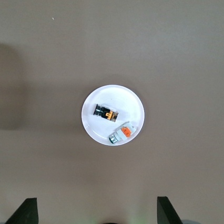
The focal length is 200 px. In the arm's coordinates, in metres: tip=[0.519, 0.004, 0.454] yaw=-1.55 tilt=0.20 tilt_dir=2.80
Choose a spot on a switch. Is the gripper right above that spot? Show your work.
Switch: pixel (105, 112)
Spot straight below the gripper: (116, 101)
Error right in the image ≈ -0.030 m
Error up in the image ≈ -0.027 m
Image right, in the arm's axes = (cos(yaw), sin(yaw)) = (cos(-1.55), sin(-1.55)) = (0.021, -1.000)
Image up, in the arm's axes = (-sin(yaw), cos(yaw)) = (1.000, 0.021)
Move = error right × image right + error up × image up = -0.030 × (0.021, -1.000) + (-0.027) × (1.000, 0.021) = (-0.028, 0.029) m
New position = tip + move = (0.519, 0.004) + (-0.028, 0.029) = (0.491, 0.033) m
Length of the move = √((-0.028)² + 0.029²) = 0.040 m
Lined up (within 0.02 m)? 0.040 ≥ 0.02, so no
